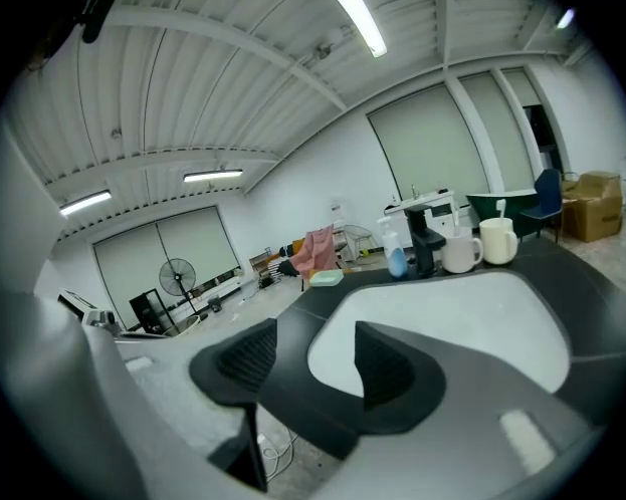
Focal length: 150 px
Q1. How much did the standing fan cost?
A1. The photo doesn't show the fan's price, so I can't tell.

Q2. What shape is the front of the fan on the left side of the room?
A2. The front of the fan is round.

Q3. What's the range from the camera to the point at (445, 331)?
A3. 0.18 metres

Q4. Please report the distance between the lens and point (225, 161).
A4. 2.64 metres

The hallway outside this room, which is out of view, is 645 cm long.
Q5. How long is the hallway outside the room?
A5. 645 cm

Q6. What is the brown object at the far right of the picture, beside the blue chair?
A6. It is a cardboard box.

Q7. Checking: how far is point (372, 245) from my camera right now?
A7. 2.91 metres

